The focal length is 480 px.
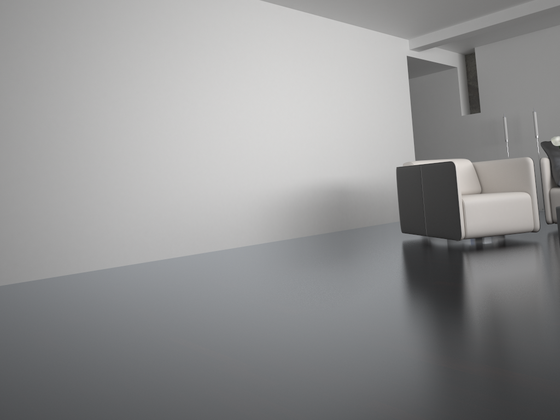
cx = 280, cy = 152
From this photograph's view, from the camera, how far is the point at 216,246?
439 cm

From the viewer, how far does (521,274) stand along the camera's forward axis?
2551 mm

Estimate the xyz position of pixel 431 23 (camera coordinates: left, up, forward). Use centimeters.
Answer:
(-194, 164, 616)

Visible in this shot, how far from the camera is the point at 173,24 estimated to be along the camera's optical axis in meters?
4.32

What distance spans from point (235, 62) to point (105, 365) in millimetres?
3547

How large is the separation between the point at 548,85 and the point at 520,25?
0.93 m

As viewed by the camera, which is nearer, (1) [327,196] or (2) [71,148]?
(2) [71,148]

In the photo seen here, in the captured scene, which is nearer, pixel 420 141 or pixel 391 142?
pixel 391 142

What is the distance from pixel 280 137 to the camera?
503cm

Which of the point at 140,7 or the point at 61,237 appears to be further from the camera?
the point at 140,7

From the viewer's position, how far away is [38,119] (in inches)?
138

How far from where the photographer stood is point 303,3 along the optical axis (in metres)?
5.18

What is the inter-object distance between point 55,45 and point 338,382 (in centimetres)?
329

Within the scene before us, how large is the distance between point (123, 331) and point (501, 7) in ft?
18.3

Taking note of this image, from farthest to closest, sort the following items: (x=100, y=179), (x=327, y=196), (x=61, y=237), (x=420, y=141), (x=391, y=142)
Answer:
(x=420, y=141)
(x=391, y=142)
(x=327, y=196)
(x=100, y=179)
(x=61, y=237)

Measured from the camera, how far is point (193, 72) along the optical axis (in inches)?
174

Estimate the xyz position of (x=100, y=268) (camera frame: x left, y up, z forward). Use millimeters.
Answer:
(1376, -889, 3688)

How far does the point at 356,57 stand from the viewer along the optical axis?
6.01 m

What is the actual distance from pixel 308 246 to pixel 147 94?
1925mm

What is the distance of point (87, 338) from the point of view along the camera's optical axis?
1884 mm

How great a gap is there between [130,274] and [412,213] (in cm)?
241

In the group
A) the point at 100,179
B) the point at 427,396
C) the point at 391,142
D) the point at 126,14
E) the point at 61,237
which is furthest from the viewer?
the point at 391,142

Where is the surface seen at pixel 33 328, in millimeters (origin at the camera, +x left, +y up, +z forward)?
(1070, -765, 2092)
